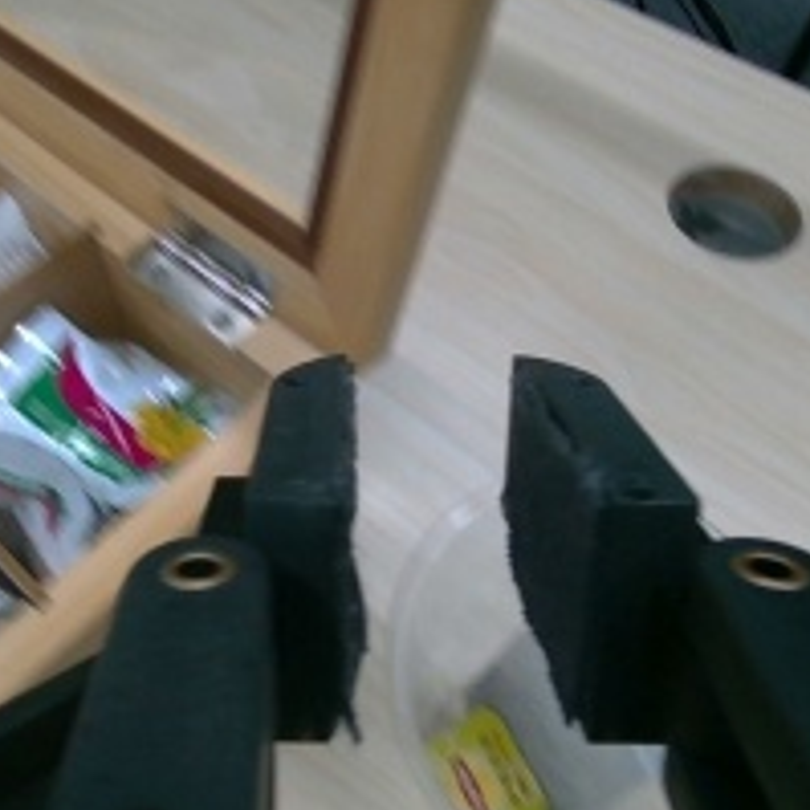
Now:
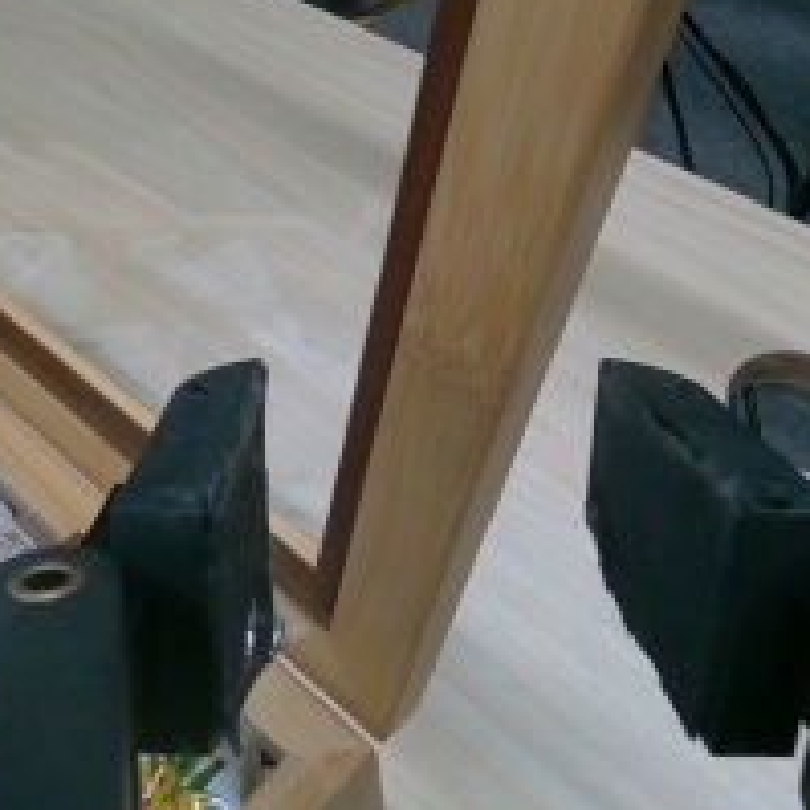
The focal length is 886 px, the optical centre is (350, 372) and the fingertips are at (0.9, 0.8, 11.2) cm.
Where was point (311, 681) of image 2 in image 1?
[296, 333]
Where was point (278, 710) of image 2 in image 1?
[266, 346]
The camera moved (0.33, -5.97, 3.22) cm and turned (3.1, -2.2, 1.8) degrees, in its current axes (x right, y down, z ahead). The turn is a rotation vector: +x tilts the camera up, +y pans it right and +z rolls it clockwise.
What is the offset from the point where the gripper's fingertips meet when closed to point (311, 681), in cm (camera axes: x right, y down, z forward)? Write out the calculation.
Same point in image 1: (296, 333)
Lens distortion: small
Without the rotation = (296, 333) rotated by (-3.1, 2.2, -1.8) degrees = (330, 382)
Parallax in y = 382 − 681 = -299 px
Pixels from centre = 382 − 372 = 10 px
Depth = (focal length × move down − pixels from centre × move ahead) / parallax = (886 × (-5.97) − 10 × 3.22) / (-299) = (-5289.42 − 32.2) / (-299) = -5321.62 / (-299) = 17.8 cm
Right of the camera = (x − centre x) × depth / focal length = (311 − 350) × 17.8 / 886 = -0.8 cm
Down from the camera = (y − centre y) × depth / focal length = (681 − 372) × 17.8 / 886 = 6.2 cm
From the fingertips = (right, down, depth) − fingertips = (-0.8, 6.2, 17.8) − (0.9, 0.8, 11.2) = (-1.7, 5.4, 6.6) cm
Between the fingers? no
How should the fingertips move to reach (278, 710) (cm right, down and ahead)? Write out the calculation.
Same point in image 1: (266, 346)
Lens distortion: small
Without the rotation = (266, 346) rotated by (-3.1, 2.2, -1.8) degrees = (300, 396)
Parallax in y = 396 − 710 = -314 px
Pixels from centre = 396 − 372 = 24 px
Depth = (focal length × move down − pixels from centre × move ahead) / parallax = (886 × (-5.97) − 24 × 3.22) / (-314) = (-5289.42 − 77.28) / (-314) = -5366.7 / (-314) = 17.1 cm
Right of the camera = (x − centre x) × depth / focal length = (278 − 350) × 17.1 / 886 = -1.4 cm
Down from the camera = (y − centre y) × depth / focal length = (710 − 372) × 17.1 / 886 = 6.5 cm
From the fingertips = (right, down, depth) − fingertips = (-1.4, 6.5, 17.1) − (0.9, 0.8, 11.2) = (-2.3, 5.7, 5.9) cm
Between the fingers? no
